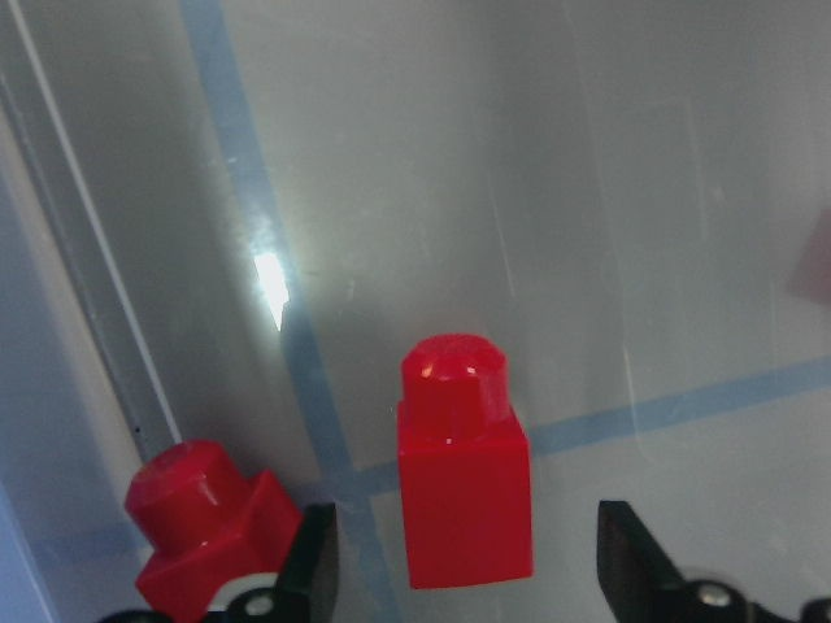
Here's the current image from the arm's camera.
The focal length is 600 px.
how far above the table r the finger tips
about 2.5 cm

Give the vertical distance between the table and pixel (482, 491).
about 3.9 cm

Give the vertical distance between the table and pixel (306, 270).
about 0.0 cm

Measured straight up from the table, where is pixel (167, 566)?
about 3.5 cm

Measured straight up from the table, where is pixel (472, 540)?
about 3.9 cm

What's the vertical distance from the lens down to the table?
about 16.6 cm

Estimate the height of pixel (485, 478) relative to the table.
about 3.9 cm

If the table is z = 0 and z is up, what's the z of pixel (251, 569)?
about 3.6 cm

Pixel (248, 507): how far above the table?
about 2.6 cm

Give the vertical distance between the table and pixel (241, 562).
about 3.6 cm

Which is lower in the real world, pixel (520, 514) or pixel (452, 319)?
pixel (452, 319)

